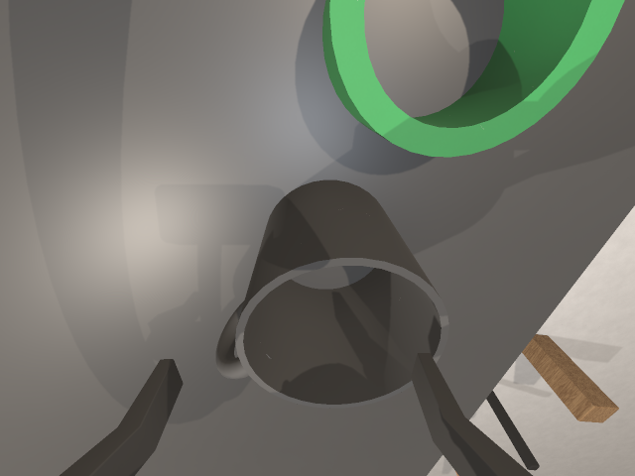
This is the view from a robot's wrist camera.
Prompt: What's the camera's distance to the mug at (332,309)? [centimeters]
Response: It's about 18.2 cm away.

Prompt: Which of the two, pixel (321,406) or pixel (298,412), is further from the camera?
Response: Pixel (298,412), it's more distant.

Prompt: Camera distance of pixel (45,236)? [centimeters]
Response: It's about 17.7 cm away.

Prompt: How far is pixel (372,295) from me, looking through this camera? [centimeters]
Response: 17.7 cm or so.

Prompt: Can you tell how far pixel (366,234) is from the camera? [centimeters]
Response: Its depth is about 10.6 cm.

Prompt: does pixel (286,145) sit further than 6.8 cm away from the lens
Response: Yes

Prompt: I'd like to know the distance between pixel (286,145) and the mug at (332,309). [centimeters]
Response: Roughly 10.8 cm.

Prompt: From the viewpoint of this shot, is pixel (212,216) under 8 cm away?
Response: No

